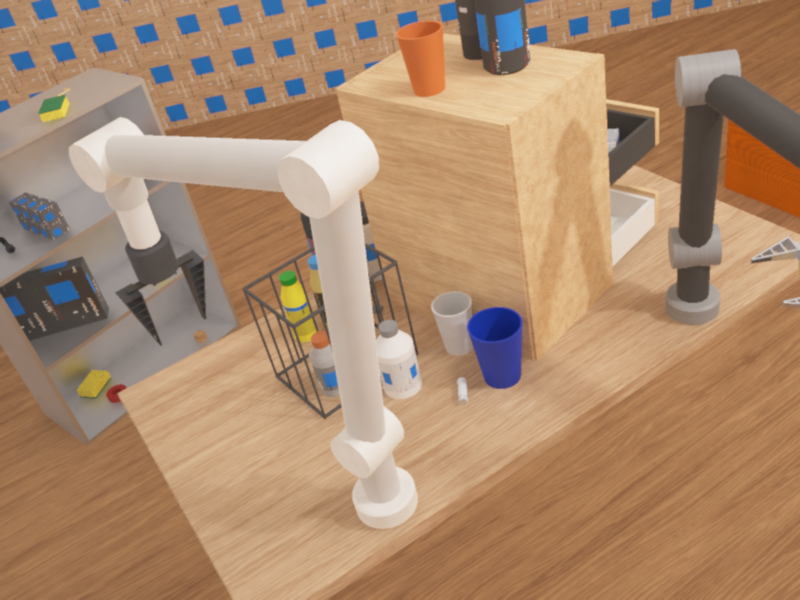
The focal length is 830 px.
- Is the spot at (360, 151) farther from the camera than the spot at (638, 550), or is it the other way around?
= spot at (638, 550)
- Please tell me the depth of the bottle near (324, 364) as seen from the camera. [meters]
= 1.35
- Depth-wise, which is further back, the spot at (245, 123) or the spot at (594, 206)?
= spot at (245, 123)
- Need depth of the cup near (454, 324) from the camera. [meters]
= 1.36
